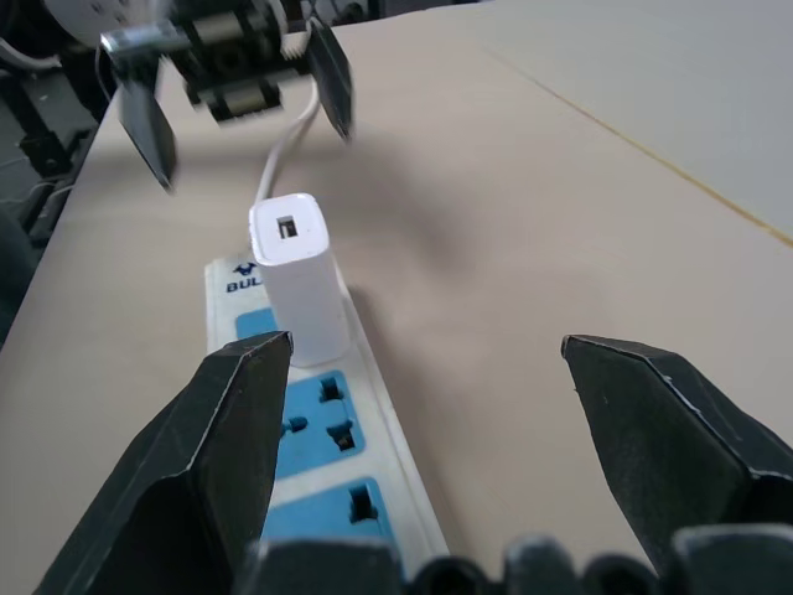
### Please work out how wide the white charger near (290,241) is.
roughly 2.2 cm

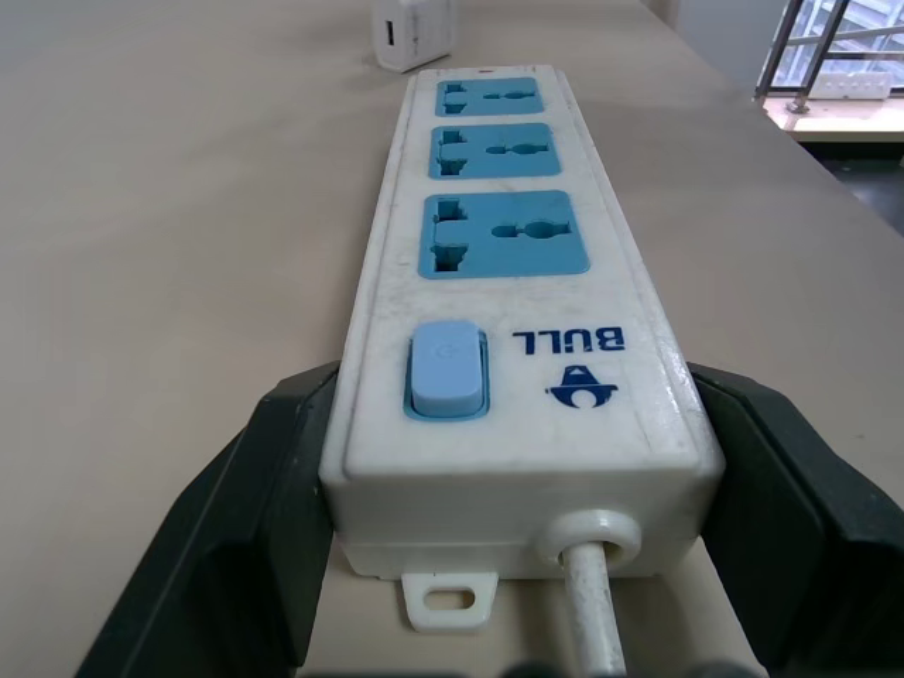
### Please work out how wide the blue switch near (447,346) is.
roughly 1.1 cm

